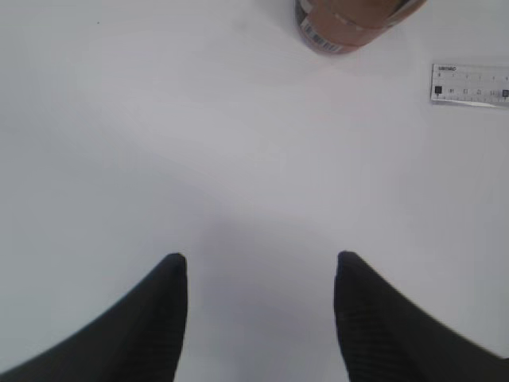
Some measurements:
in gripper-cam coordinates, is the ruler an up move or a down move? Up.
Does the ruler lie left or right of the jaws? Right.
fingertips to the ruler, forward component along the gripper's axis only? About 0.182 meters.
